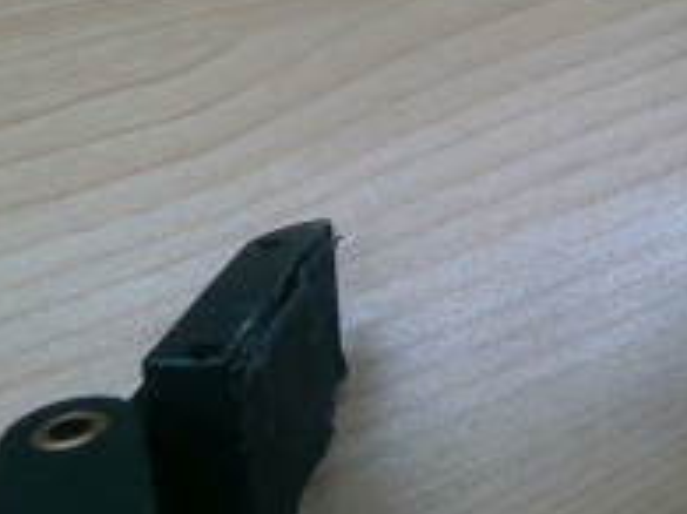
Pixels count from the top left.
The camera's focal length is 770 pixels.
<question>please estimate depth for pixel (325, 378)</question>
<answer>8.9 cm</answer>
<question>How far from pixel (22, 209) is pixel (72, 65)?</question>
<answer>3.0 cm</answer>
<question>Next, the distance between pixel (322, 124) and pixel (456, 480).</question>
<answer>6.2 cm</answer>
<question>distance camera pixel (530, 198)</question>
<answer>11.6 cm</answer>
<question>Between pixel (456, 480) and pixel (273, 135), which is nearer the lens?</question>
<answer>pixel (456, 480)</answer>
